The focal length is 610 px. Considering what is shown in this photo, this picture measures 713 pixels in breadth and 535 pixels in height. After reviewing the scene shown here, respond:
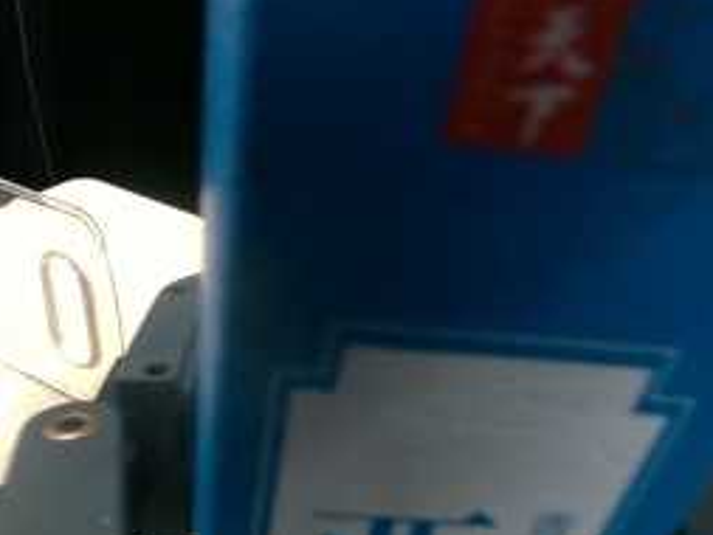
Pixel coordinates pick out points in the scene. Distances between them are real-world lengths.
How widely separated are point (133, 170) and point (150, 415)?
146.0cm

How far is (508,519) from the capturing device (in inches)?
2.34

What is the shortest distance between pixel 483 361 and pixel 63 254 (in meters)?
0.321

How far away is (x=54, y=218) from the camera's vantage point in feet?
1.020

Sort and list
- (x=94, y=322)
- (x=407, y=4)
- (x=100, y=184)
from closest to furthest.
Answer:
1. (x=407, y=4)
2. (x=94, y=322)
3. (x=100, y=184)

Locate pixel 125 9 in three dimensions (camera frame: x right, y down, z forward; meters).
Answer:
(-0.493, -0.552, 1.255)

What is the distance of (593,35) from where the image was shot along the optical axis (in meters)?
0.040

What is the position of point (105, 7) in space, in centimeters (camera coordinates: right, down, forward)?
(-54.1, -56.4, 126.4)

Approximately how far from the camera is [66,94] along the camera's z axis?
54.48 inches

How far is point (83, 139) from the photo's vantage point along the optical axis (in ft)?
4.675

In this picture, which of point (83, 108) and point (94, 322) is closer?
point (94, 322)

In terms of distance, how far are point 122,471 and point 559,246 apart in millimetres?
50

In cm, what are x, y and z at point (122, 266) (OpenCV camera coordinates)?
(-21.2, -0.2, 53.0)

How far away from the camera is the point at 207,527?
0.059 m

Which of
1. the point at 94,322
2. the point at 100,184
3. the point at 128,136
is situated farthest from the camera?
the point at 128,136

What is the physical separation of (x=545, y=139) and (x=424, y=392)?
0.073 ft

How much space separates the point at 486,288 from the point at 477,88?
0.015 meters

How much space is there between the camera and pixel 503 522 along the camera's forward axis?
6.0 centimetres

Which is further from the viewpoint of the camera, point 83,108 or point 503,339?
point 83,108

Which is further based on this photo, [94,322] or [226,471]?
[94,322]

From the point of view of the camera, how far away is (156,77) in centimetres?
130.3

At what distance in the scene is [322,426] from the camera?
0.052 m
